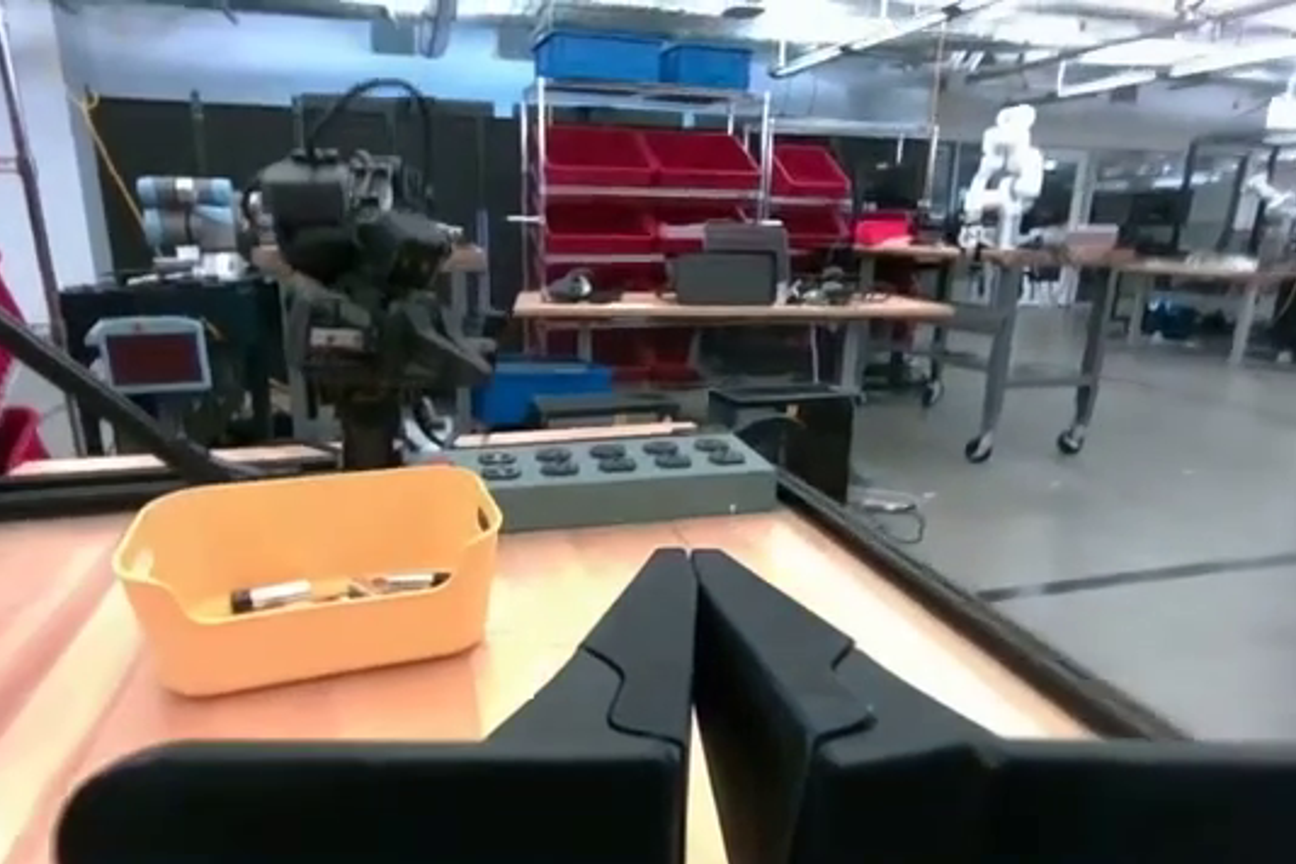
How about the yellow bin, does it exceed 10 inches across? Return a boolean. false
